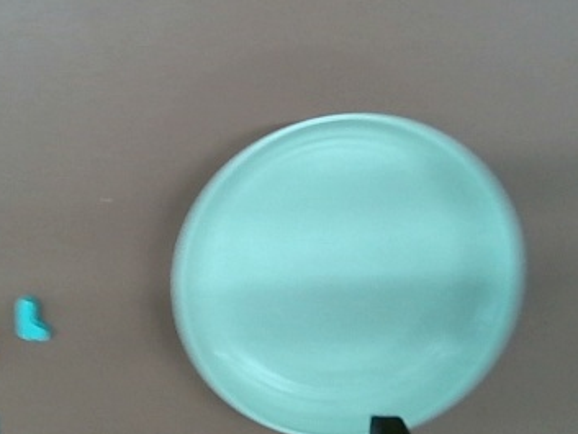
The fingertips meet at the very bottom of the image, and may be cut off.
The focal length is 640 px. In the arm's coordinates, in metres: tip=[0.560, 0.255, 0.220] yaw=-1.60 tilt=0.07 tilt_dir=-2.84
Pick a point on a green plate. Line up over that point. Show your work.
Green plate: at (346, 275)
Going straight down, the gripper lands at: (201, 240)
Error right in the picture ≈ 0.087 m
Error up in the picture ≈ -0.027 m
Picture right, in the arm's axes = (cos(yaw), sin(yaw)) = (cos(-1.60), sin(-1.60)) = (-0.029, -1.000)
Picture up, in the arm's axes = (-sin(yaw), cos(yaw)) = (1.000, -0.029)
Move = error right × picture right + error up × picture up = 0.087 × (-0.029, -1.000) + (-0.027) × (1.000, -0.029) = (-0.030, -0.086) m
Goal = tip + move = (0.560, 0.255) + (-0.030, -0.086) = (0.530, 0.169) m
Distance to move = √((-0.030)² + (-0.086)²) = 0.091 m
Lined up to begin with (within 0.02 m)? 0.091 ≥ 0.02, so no
